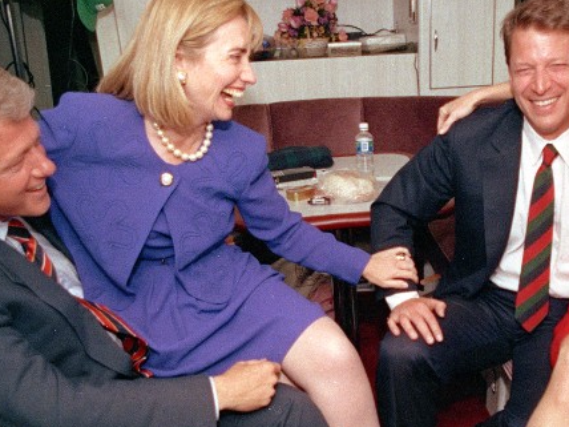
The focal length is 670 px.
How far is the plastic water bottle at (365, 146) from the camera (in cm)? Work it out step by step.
Edge pixels: (364, 121), (364, 177)
Actual size ≈ 33.0 cm
Size in the image = 177 - 121 = 56 px
Distance = focal length · actual size / size in the image = 670 · 33.0 / 56 = 394.8 cm
